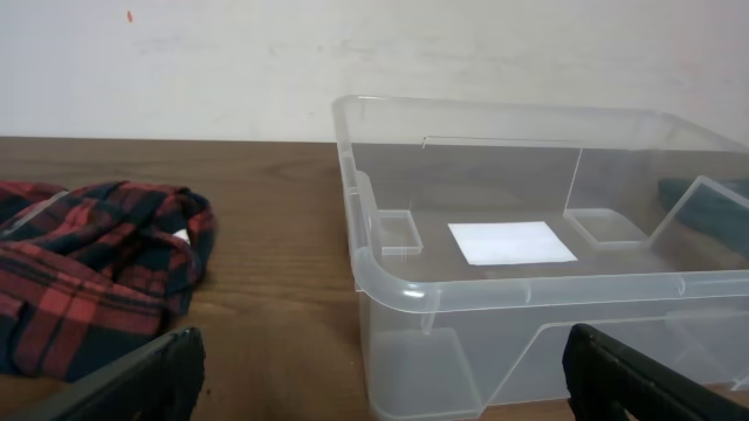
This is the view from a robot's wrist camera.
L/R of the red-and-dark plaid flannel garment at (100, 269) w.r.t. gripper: Left.
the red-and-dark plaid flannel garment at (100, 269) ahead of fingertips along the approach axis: 6.3 inches.
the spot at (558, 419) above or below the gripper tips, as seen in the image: Below.
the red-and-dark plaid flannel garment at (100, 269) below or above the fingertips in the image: Above.
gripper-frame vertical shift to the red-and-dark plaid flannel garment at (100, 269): Down: 3.5 inches.
